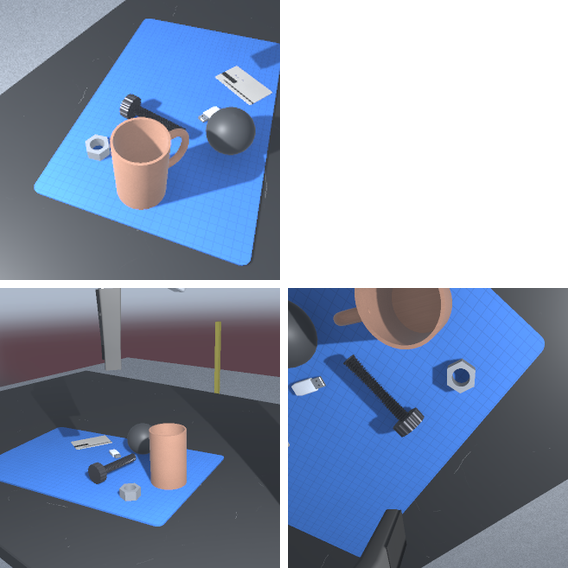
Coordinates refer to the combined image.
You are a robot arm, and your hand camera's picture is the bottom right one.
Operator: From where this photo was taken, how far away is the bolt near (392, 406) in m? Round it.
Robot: 0.34 m
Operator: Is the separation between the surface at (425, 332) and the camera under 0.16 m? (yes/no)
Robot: no
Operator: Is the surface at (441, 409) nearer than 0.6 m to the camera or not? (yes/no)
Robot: yes
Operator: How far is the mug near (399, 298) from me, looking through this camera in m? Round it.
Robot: 0.31 m
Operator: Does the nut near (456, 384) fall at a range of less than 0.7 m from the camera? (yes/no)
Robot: yes
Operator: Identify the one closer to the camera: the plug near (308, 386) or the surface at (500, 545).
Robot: the plug near (308, 386)
